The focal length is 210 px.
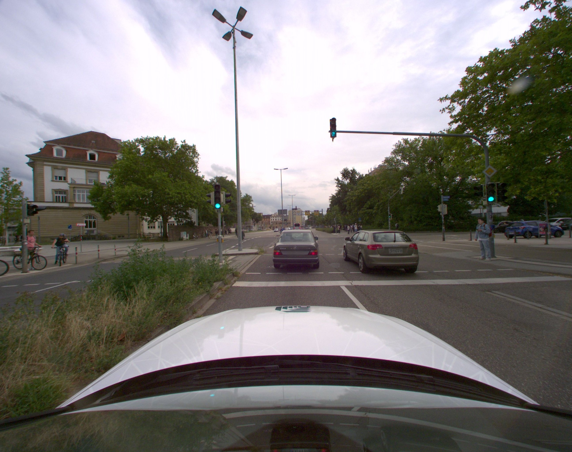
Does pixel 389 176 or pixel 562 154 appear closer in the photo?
pixel 562 154

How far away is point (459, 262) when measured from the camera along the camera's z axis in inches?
338

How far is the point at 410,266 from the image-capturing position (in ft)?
20.3

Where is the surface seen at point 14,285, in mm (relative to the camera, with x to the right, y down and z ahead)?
(-9278, 2024, 7217)

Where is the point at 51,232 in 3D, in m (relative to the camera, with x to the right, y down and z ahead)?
(-40.27, 1.26, 36.15)

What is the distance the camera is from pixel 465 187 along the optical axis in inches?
1280

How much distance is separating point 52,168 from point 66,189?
4.00 m

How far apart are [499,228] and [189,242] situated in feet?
132

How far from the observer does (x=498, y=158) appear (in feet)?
39.8

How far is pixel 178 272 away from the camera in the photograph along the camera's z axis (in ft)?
15.0

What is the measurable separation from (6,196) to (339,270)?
40.5 m

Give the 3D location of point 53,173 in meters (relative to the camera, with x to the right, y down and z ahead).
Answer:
(-42.92, -9.09, 38.76)

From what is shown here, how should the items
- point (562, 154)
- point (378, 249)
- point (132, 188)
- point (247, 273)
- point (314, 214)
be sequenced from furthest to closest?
1. point (314, 214)
2. point (132, 188)
3. point (562, 154)
4. point (247, 273)
5. point (378, 249)

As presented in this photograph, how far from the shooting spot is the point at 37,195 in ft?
123

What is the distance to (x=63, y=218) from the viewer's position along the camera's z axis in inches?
1448

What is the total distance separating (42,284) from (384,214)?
139 ft

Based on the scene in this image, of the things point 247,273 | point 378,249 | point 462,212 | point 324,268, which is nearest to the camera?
point 378,249

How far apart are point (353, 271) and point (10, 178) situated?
134 ft

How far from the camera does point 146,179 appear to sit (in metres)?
33.5

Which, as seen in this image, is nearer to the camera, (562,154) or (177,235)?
(562,154)

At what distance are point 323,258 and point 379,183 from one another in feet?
125

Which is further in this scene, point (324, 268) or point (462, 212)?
point (462, 212)

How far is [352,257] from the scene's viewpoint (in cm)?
840
